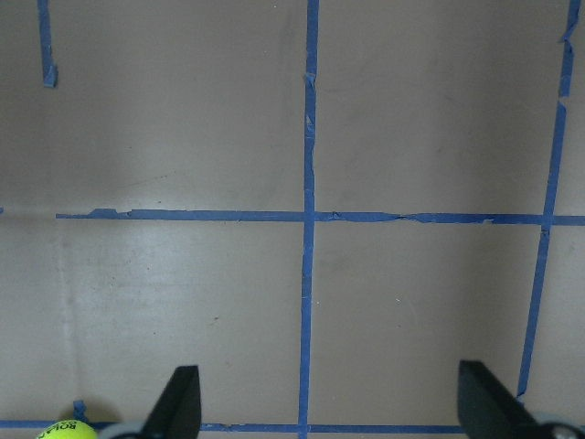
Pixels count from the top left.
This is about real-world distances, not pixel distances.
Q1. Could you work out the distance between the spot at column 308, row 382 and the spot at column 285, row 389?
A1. Roughly 0.026m

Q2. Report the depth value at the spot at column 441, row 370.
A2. Roughly 0.457m

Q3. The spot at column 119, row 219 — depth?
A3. Roughly 0.419m

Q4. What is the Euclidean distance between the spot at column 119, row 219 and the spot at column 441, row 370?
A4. Roughly 0.373m

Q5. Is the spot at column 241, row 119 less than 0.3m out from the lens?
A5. No

